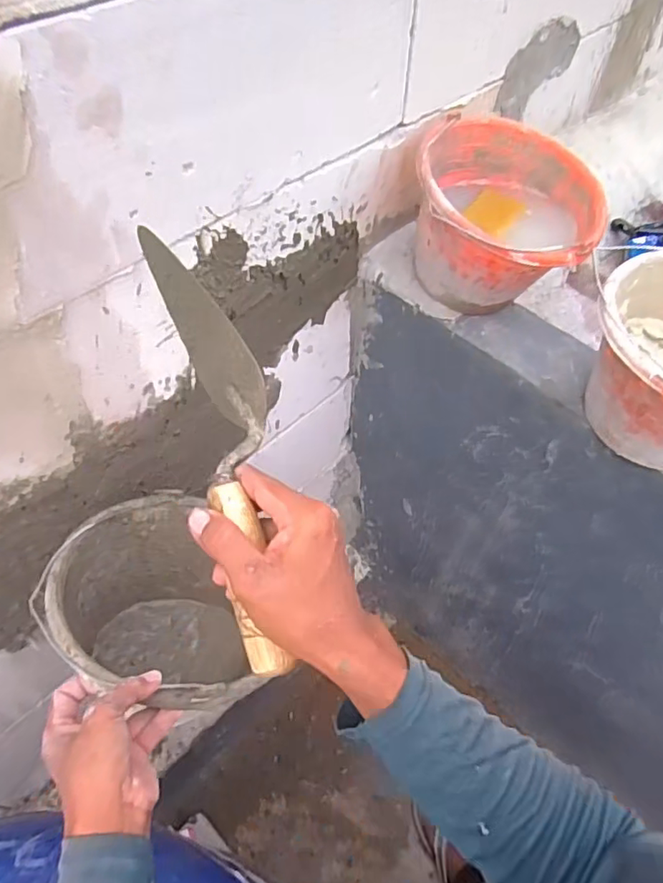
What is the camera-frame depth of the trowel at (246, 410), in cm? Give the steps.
Edge pixels: (162, 240), (275, 675)
Real size across the view ≈ 31.1 cm
Size in the image = √((275 - 162)² + (675 - 240)²) = 449 px
Focal length ≈ 570 px
Distance from the camera = focal length · real size / size in the image = 570 · 31.1 / 449 = 39.5 cm
